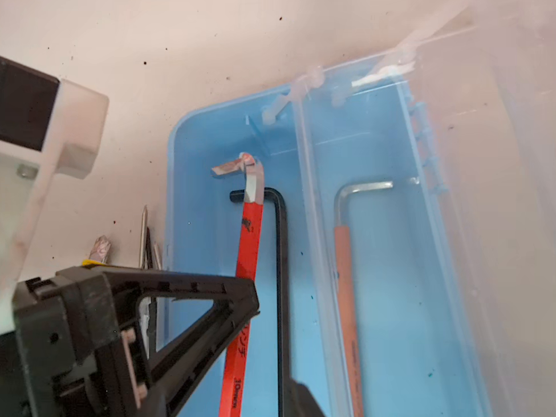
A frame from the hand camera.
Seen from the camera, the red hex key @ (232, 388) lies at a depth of 19cm.
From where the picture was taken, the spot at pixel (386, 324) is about 26cm away.
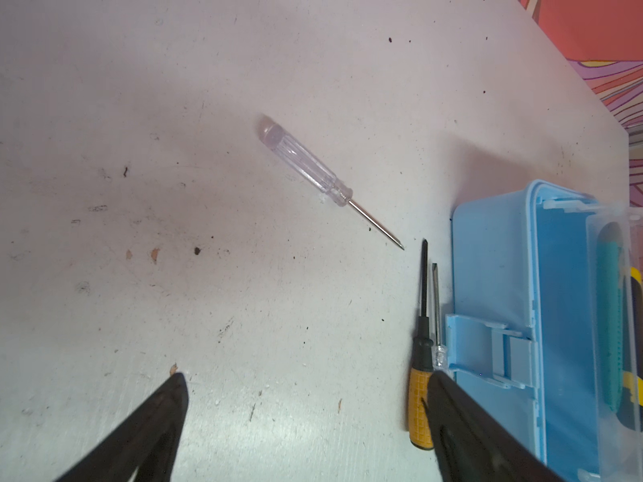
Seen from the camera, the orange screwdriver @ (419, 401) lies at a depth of 23cm.
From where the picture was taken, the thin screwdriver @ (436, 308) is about 26cm away.
